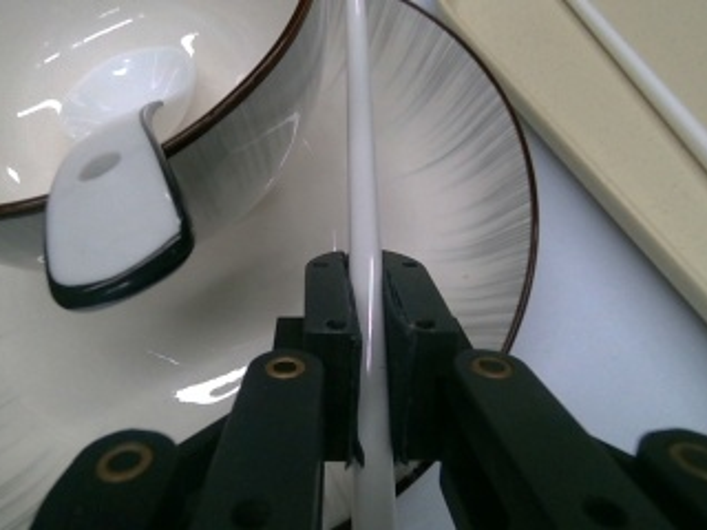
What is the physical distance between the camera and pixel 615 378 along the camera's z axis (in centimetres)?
12.8

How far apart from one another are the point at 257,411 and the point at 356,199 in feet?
0.194

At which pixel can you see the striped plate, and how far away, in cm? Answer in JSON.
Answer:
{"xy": [462, 186], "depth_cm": 13.6}

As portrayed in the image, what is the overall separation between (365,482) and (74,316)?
102mm

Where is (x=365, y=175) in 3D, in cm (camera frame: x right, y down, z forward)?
(0.3, -2.1, 11.2)

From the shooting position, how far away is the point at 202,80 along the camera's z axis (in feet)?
0.465

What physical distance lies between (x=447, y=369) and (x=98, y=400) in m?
0.097

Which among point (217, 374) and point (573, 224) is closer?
point (217, 374)

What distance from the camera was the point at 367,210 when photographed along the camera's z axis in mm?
105

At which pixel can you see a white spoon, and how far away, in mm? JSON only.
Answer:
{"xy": [115, 210], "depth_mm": 54}

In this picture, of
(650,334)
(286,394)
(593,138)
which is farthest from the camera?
(593,138)

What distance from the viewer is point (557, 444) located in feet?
0.187

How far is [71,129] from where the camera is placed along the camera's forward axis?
0.132 metres

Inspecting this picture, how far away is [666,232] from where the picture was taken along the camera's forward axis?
0.464 ft

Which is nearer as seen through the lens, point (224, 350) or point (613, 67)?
point (224, 350)

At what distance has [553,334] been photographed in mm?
133

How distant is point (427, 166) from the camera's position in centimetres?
14.5

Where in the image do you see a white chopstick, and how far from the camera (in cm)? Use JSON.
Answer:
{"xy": [363, 210], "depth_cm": 10.5}

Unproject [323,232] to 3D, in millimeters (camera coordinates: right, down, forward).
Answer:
(-9, -9, 142)

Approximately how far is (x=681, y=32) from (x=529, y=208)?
0.369ft
